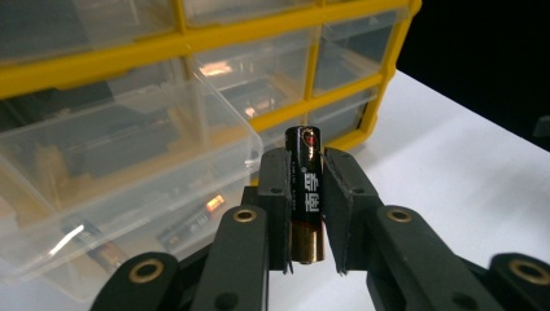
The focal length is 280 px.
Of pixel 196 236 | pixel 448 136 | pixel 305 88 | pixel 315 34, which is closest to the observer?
pixel 196 236

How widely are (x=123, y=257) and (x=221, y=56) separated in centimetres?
14.5

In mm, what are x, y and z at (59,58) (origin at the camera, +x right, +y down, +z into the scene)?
(-120, -54, 154)

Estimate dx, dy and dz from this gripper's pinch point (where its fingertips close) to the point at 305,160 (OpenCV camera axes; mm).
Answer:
(1, -6, -18)

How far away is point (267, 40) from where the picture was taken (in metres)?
0.22

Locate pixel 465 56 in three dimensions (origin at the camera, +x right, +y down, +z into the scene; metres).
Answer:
(0.514, -0.269, 0.756)

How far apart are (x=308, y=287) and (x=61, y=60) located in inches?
10.78

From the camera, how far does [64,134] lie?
0.531ft

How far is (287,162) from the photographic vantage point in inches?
3.67

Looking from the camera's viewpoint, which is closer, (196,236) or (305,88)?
(196,236)

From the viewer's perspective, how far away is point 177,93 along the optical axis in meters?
0.19

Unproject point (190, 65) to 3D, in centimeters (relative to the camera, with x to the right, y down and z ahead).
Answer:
(-5.9, -6.3, 19.5)

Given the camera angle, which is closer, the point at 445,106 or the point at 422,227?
the point at 422,227

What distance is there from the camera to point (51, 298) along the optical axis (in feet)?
0.87

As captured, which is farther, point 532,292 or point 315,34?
point 315,34

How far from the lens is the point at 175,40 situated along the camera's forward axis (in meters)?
0.18

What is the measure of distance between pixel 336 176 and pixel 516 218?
0.40 m

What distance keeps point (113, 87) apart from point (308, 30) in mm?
156

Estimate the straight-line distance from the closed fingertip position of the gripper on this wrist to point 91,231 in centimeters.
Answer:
8.9

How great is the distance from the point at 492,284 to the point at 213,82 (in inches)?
8.11

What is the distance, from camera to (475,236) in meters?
0.34

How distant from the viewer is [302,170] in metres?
0.10

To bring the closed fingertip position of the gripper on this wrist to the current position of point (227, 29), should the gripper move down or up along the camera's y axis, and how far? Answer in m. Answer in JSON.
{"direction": "up", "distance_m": 0.096}

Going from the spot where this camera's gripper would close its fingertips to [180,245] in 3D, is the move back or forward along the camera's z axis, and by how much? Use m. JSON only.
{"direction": "forward", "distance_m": 0.066}

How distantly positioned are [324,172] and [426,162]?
1.258 ft

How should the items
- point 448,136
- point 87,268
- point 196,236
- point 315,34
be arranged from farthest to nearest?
1. point 448,136
2. point 315,34
3. point 196,236
4. point 87,268

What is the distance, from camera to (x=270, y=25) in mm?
213
